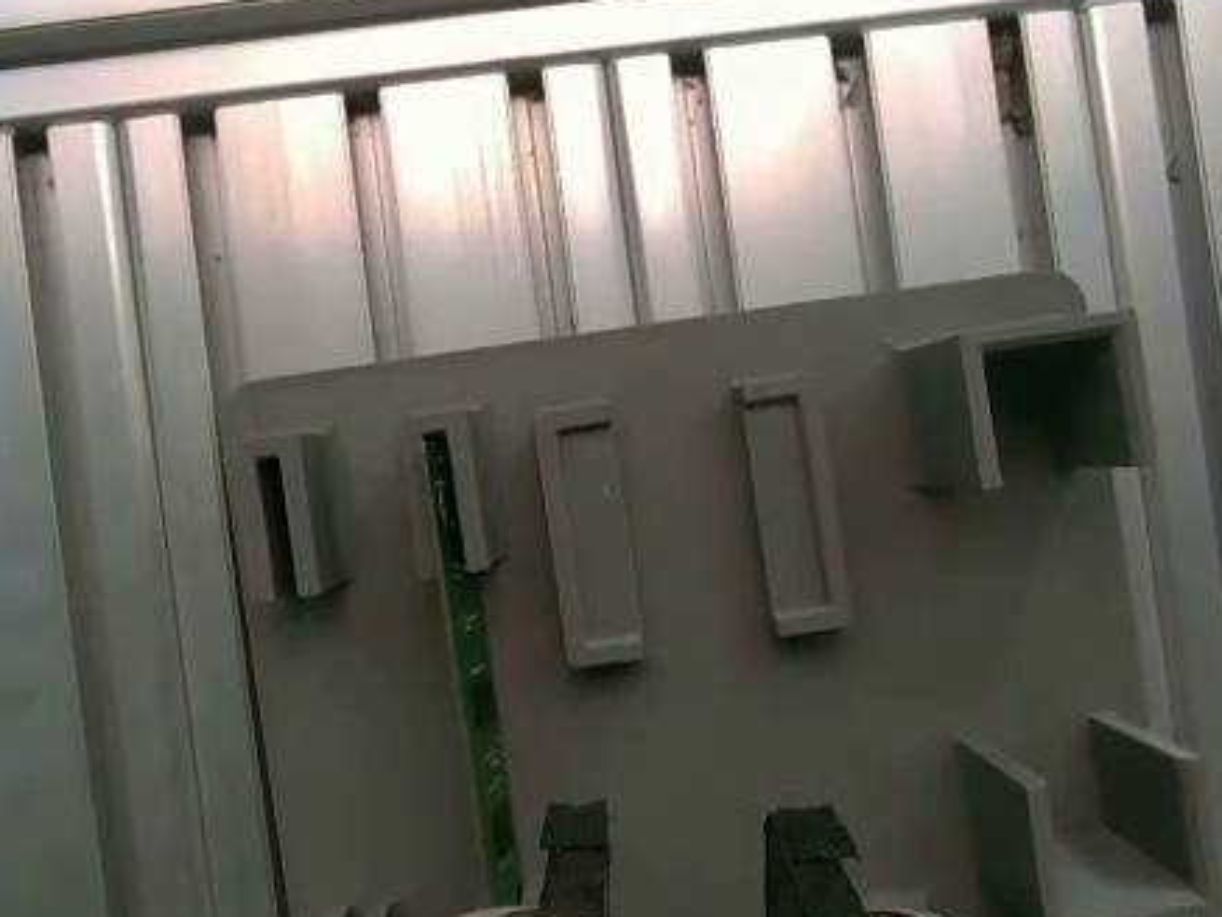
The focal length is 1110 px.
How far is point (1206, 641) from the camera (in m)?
0.270
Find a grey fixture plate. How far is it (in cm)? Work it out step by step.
Position in the image: (848, 725)
Endpoints: (269, 766), (1133, 643)
Size in pixels = √((1133 - 269)² + (766 - 643)²) = 873 px
Real size ≈ 20.6 cm
Distance = focal length × real size / size in pixels = 1110 × 20.6 / 873 = 26.2 cm
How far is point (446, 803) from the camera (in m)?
0.257
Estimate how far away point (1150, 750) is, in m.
0.235
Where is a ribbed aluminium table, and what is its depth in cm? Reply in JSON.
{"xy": [12, 580], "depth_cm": 26.0}
